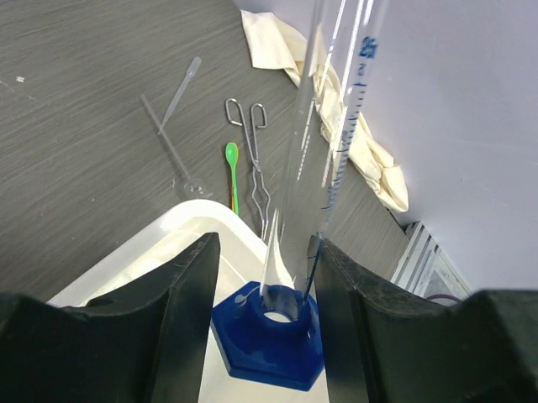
Could you work out how far sideways the hand needs to shift to line up with the green spoon? Round it. Answer: Left 6 cm
Given the gripper's current pointing direction, how far ahead of the fingertips is the green spoon? Round it. Answer: Roughly 30 cm
